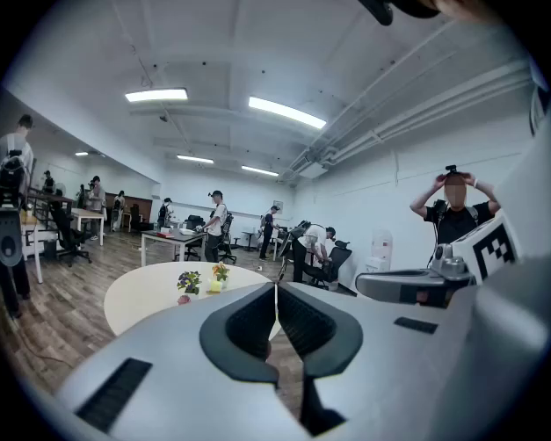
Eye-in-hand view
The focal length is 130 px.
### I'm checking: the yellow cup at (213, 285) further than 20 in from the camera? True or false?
True.

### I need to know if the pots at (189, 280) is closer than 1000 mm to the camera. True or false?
True.

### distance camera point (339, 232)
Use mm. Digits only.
2932

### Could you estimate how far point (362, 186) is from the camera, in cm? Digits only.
246.0

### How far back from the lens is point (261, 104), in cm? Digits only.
154.9

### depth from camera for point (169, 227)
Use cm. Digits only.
202.6

